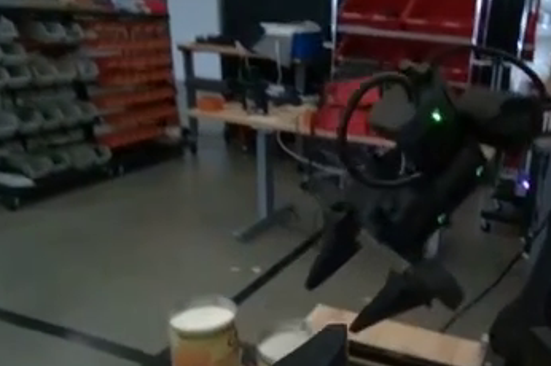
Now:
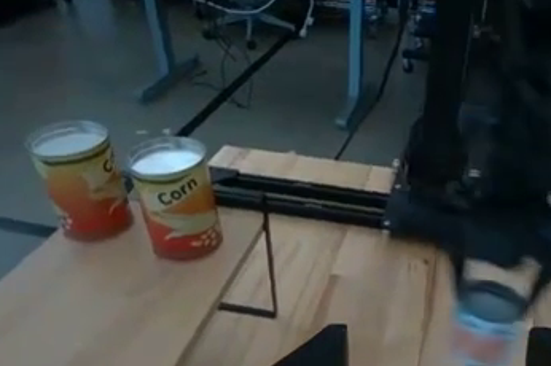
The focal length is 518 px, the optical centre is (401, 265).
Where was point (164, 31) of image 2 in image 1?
[269, 182]
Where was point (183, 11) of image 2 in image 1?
[287, 166]
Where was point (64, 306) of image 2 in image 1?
out of view
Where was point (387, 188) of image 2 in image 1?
[476, 365]
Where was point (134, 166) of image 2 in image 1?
[260, 346]
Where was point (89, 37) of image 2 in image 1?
[205, 182]
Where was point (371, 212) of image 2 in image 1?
out of view
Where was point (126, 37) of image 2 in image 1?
[235, 184]
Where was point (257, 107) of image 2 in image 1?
hidden
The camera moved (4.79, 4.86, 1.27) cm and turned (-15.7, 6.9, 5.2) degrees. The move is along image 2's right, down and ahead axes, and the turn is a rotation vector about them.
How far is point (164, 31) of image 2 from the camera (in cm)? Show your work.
In image 1: (269, 182)
Lens distortion: small
With the camera's turn undone = (269, 182) rotated by (15.7, -6.9, -5.2) degrees = (170, 36)
Disparity in x = 170 - 164 = 6 px, too small to triangulate
Depth by eye ~ 322.0 cm
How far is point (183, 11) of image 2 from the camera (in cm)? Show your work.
In image 1: (287, 166)
Lens distortion: small
With the camera's turn undone = (287, 166) rotated by (15.7, -6.9, -5.2) degrees = (188, 15)
Disparity in x = 188 - 183 = 5 px, too small to triangulate
Depth by eye ~ 424.2 cm
